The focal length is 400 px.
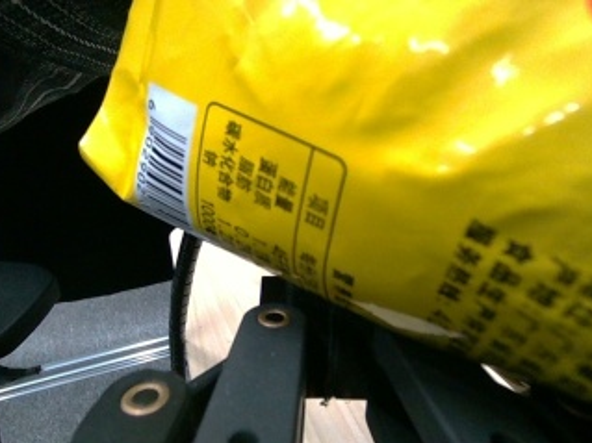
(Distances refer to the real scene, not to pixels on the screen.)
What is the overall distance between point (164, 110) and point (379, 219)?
0.04 meters

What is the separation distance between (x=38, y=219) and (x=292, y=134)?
1.08 m

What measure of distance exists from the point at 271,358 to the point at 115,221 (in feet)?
3.43

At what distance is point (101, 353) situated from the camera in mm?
1161

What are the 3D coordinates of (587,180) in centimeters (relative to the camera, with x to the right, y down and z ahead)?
(3.2, -0.5, 4.6)

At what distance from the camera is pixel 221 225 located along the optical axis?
0.235 ft

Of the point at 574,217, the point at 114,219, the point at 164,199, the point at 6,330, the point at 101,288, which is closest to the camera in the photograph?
the point at 574,217

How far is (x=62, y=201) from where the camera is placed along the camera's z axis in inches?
36.90

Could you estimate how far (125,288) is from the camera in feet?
3.71

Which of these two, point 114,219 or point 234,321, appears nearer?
point 234,321

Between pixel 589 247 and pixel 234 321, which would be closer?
pixel 589 247

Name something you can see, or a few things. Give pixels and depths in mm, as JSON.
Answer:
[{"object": "barcode", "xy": [167, 152], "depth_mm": 68}]

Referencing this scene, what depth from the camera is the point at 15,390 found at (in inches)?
41.17

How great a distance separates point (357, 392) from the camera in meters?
0.08

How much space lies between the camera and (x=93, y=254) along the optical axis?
3.406 feet

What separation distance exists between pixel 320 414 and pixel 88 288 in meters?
1.05

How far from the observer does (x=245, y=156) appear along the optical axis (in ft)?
0.20

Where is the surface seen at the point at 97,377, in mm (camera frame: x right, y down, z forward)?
(-551, 432, 1088)
